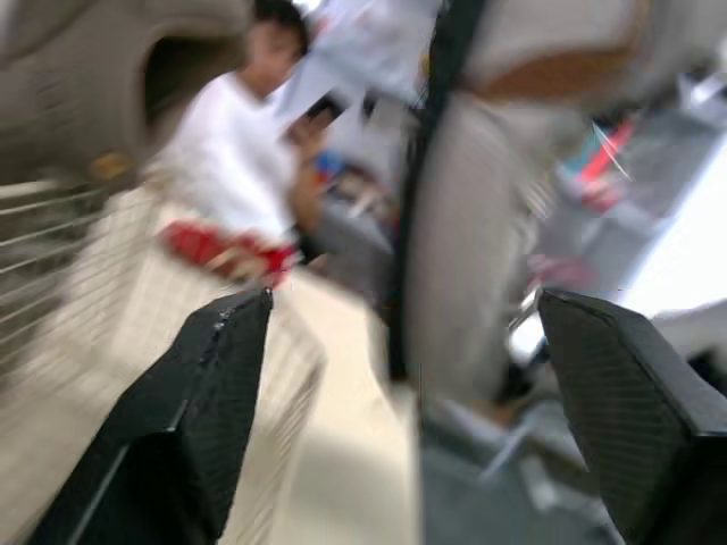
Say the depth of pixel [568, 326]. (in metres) Close to 0.090 metres.
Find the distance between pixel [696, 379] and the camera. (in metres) The camera is 0.064 metres from pixel [696, 379].
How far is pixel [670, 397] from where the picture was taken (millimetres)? 62 millimetres, roughly.
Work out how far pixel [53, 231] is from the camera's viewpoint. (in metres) 0.186 metres, roughly.
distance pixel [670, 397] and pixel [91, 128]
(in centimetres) It comes to 19.7 centimetres.
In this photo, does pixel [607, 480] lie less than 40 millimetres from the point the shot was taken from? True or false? false
